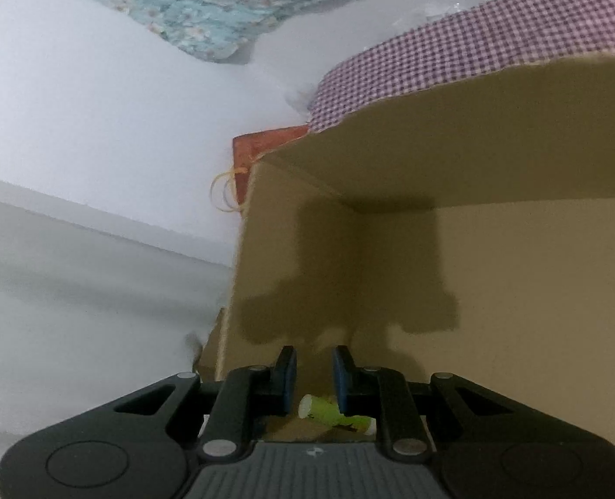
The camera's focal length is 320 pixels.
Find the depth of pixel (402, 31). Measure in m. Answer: 0.681 meters
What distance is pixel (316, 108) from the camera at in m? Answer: 0.357 meters
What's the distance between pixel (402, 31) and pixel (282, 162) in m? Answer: 0.754 meters
